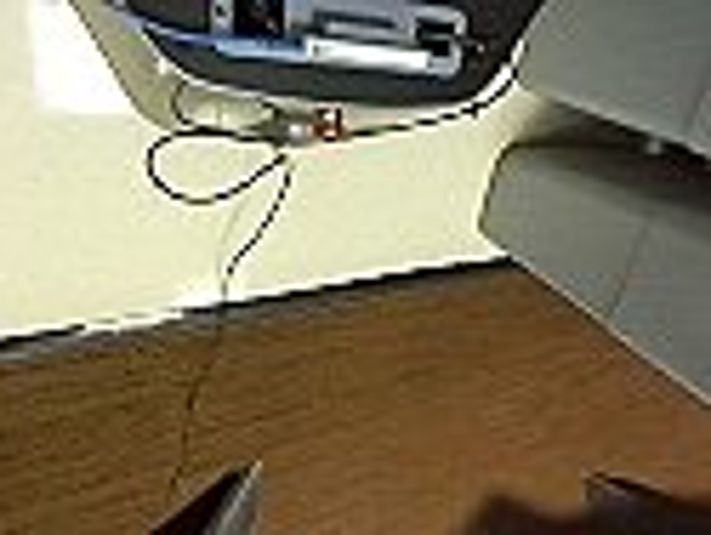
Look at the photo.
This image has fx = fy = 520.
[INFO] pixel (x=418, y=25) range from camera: 431 millimetres.
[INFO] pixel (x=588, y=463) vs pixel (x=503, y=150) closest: Pixel (x=503, y=150).
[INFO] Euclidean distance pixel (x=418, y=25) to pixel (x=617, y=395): 1754 millimetres.
